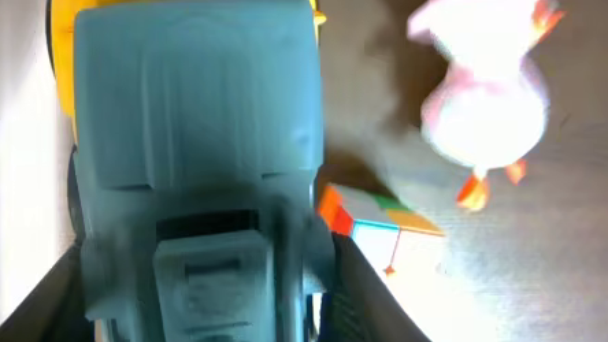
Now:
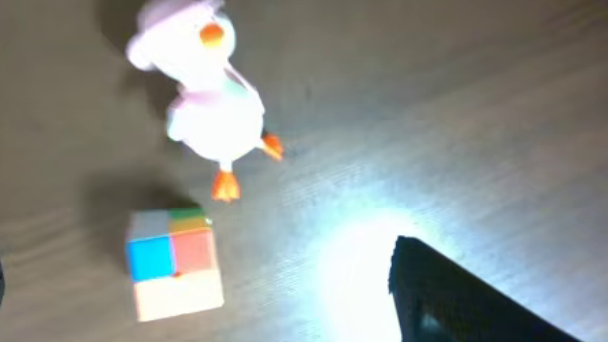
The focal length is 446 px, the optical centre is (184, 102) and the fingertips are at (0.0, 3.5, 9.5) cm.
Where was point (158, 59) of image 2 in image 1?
[445, 29]
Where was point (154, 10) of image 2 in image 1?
out of view
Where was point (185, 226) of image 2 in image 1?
[411, 222]
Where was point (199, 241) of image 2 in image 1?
[425, 244]
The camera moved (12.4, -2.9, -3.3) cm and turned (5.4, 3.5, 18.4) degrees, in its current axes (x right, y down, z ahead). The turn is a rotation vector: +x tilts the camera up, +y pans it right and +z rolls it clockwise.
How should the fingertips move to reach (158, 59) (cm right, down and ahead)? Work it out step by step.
Match in image 1: (445, 29)
Lens distortion: small
With the camera's turn undone = (445, 29) rotated by (-5.4, -3.5, -18.4) degrees = (378, 2)
Shift in x = 378 - 158 = 220 px
Pixels from centre = 378 - 184 = 194 px
Depth = (focal length * move right - pixels from centre * move ahead) / shift = (446 * 12.4 - 194 * (-3.3)) / 220 = (5530.4 - (-640.2)) / 220 = 6170.6 / 220 = 28.0 cm
Right of the camera = (x - centre x) * depth / focal length = (158 - 184) * 28.0 / 446 = -1.6 cm
Down from the camera = (y - centre y) * depth / focal length = (59 - 102) * 28.0 / 446 = -2.7 cm
From the fingertips = (right, down, depth) - fingertips = (-1.6, -2.7, 28.0) - (0.0, 3.5, 9.5) = (-1.6, -6.2, 18.5) cm
Between the fingers? no
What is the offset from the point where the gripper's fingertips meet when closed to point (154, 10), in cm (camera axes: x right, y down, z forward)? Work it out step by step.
Match in image 1: out of view, so can't triangulate
Depth by eye: about 27.1 cm
Right of the camera = (x - centre x) * depth / focal length = (154 - 184) * 27.1 / 446 = -1.8 cm
Down from the camera = (y - centre y) * depth / focal length = (10 - 102) * 27.1 / 446 = -5.6 cm
From the fingertips = (right, down, depth) - fingertips = (-1.8, -5.6, 27.1) - (0.0, 3.5, 9.5) = (-1.8, -9.1, 17.6) cm
Between the fingers? no
